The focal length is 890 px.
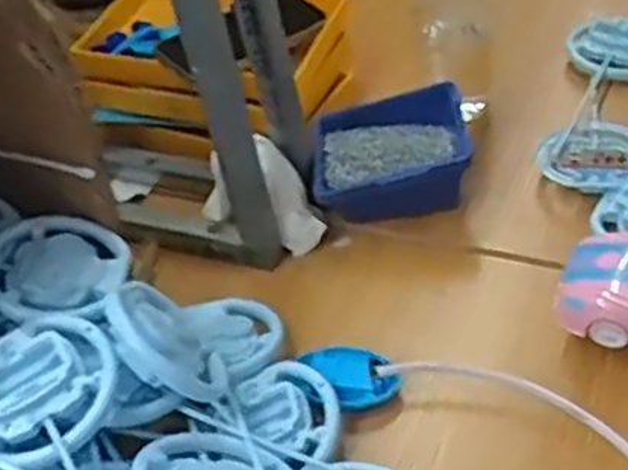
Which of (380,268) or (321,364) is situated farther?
(380,268)

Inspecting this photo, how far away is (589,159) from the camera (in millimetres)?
746

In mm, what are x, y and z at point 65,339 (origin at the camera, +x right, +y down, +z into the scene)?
(-153, 65, 574)

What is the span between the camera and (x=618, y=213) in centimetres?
69.4

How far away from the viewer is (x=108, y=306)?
0.58 metres

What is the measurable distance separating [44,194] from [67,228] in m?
0.07

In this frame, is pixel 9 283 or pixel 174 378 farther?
pixel 9 283

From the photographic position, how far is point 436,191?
72.6 cm

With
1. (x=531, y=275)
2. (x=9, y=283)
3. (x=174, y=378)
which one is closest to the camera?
(x=174, y=378)

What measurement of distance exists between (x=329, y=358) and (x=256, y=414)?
72 millimetres

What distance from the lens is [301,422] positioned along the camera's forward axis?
0.61 metres

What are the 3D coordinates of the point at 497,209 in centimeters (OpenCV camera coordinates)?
(16.0, -2.2, 77.3)

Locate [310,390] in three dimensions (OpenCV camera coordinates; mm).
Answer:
(-2, 110, 635)

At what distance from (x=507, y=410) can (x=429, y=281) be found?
0.15m

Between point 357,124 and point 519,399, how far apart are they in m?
0.29

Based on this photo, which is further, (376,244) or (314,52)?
(314,52)

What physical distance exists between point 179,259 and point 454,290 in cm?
23.9

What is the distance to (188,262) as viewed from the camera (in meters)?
0.79

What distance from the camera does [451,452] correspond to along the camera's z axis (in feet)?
2.14

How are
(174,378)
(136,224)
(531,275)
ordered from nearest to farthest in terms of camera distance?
(174,378), (531,275), (136,224)

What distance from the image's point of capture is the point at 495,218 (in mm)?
765

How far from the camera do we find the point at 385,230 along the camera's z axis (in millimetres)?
753

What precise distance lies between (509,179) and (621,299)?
0.742ft
